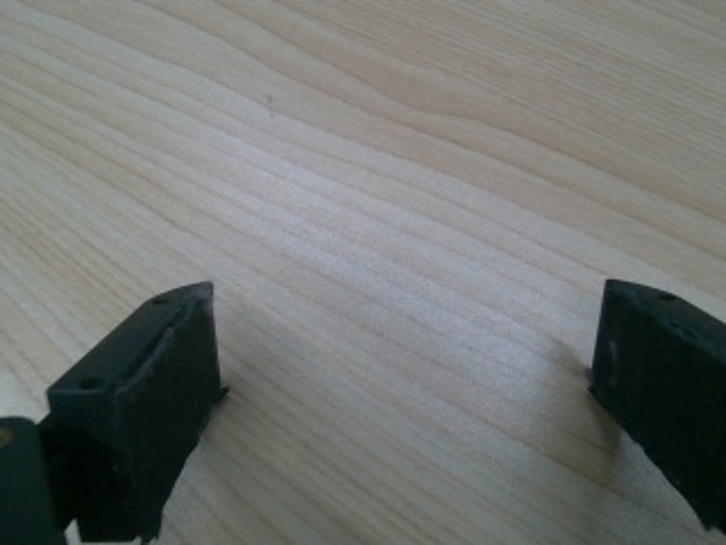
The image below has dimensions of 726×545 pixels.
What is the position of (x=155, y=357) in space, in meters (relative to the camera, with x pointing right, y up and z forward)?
(-0.029, -0.012, 0.069)

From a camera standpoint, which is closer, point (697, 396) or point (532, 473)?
point (697, 396)

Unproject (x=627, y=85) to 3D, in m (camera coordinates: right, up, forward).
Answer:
(0.086, 0.061, 0.158)

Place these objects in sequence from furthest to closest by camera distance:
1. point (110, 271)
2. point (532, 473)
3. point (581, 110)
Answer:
point (581, 110)
point (110, 271)
point (532, 473)

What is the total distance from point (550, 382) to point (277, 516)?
6.6cm

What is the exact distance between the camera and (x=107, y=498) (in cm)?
6.2

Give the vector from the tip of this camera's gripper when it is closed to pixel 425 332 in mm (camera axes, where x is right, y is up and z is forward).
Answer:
(6, -8, 5)

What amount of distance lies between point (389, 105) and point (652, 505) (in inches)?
4.87

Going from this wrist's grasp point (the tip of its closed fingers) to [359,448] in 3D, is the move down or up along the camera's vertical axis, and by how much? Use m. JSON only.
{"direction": "down", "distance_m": 0.031}

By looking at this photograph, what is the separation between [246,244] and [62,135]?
7.0cm

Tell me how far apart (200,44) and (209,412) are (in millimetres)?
125

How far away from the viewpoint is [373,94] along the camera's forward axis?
0.509ft

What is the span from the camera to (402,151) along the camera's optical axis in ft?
0.472

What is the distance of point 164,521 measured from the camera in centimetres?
9.7

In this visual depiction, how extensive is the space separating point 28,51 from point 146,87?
0.046 metres

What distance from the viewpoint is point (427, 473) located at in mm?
102

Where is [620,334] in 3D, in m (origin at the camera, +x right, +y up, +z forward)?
(0.044, -0.011, 0.085)

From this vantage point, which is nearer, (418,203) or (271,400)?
(271,400)

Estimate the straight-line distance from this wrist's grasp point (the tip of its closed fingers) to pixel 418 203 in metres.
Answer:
0.035

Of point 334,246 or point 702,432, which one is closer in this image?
point 702,432

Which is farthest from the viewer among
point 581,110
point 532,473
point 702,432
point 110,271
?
point 581,110

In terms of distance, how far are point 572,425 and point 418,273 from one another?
4.9 cm

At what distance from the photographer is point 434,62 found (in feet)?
0.533

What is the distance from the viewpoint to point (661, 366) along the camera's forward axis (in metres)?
0.075

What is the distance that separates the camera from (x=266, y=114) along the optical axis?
5.93 inches

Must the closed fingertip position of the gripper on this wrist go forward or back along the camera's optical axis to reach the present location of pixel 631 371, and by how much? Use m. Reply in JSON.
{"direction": "back", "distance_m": 0.031}

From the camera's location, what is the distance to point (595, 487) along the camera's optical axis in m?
0.102
